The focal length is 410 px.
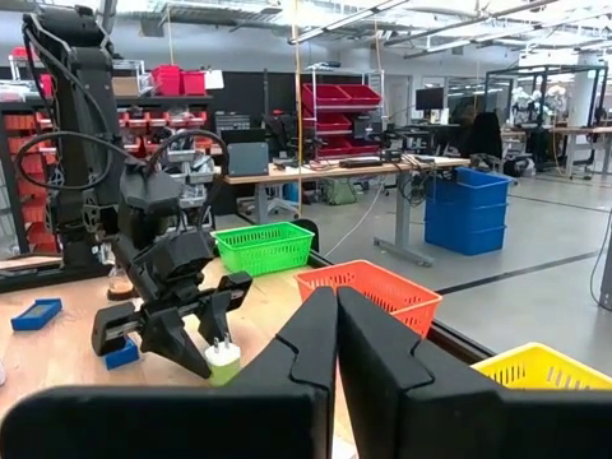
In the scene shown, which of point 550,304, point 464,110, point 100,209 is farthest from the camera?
point 464,110

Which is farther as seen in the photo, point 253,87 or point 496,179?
point 253,87

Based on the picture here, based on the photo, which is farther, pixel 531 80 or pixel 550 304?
pixel 531 80

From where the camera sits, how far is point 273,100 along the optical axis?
148.60 inches

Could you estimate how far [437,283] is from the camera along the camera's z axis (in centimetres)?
252.3

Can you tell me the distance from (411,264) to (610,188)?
3402 mm

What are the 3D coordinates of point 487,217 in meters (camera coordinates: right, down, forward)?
(1.217, -0.080, 2.840)

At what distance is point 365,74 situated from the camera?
14.437 feet

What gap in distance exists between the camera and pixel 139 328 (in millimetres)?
419

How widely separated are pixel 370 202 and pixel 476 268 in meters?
1.655

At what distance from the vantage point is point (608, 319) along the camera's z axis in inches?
82.07

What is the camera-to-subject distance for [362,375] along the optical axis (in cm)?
7.8

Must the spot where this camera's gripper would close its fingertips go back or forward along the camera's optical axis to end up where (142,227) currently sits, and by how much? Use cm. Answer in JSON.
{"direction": "forward", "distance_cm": 32.1}

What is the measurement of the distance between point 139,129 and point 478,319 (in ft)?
6.630

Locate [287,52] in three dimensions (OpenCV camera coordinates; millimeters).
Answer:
(-206, -1951, 4660)

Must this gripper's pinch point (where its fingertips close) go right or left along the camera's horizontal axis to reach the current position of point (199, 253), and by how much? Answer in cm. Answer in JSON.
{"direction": "left", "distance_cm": 11.5}

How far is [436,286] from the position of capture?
2.484m

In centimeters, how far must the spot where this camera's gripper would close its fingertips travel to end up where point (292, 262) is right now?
60.5

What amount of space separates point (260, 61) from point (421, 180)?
8.261 ft

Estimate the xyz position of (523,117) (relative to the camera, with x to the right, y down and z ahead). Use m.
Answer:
(2.483, -1.274, 4.844)

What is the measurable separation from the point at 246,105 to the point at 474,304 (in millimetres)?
2477

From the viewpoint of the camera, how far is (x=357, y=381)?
0.080 m

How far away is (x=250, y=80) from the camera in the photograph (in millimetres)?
3656

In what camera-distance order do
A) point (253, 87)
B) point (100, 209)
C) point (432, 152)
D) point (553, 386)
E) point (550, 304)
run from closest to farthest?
point (553, 386) → point (100, 209) → point (550, 304) → point (432, 152) → point (253, 87)

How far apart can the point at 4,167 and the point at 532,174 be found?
5212 millimetres

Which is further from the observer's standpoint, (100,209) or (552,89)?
(552,89)

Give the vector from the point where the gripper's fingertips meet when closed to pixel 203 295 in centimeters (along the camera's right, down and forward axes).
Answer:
(-12.4, 5.4, 36.0)
